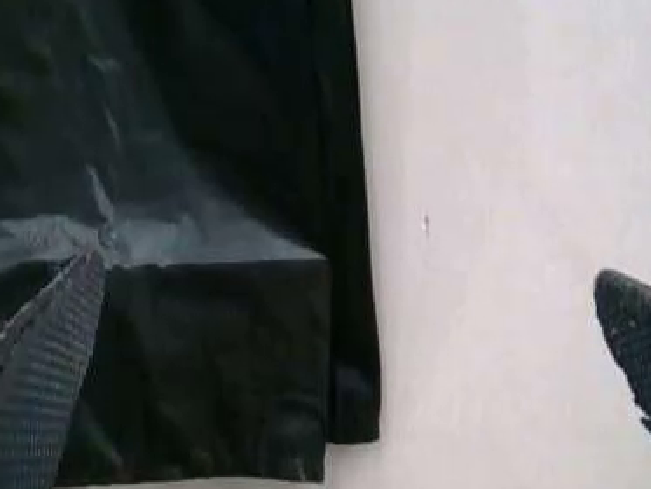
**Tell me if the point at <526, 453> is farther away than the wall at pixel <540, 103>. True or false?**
True

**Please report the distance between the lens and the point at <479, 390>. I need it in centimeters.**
42.0 centimeters

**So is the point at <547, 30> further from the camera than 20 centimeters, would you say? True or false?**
True

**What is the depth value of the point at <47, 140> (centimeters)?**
35.2 centimeters

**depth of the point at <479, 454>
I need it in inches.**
17.1 inches

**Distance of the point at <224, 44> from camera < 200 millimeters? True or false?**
False

